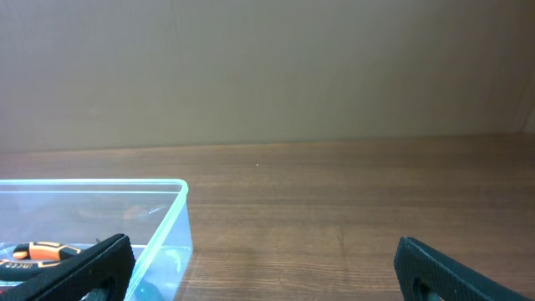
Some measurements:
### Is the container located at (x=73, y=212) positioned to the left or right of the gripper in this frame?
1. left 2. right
1

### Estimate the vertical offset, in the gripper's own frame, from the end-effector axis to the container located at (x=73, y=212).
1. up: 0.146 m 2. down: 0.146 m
2

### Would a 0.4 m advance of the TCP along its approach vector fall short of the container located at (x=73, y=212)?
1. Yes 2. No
2

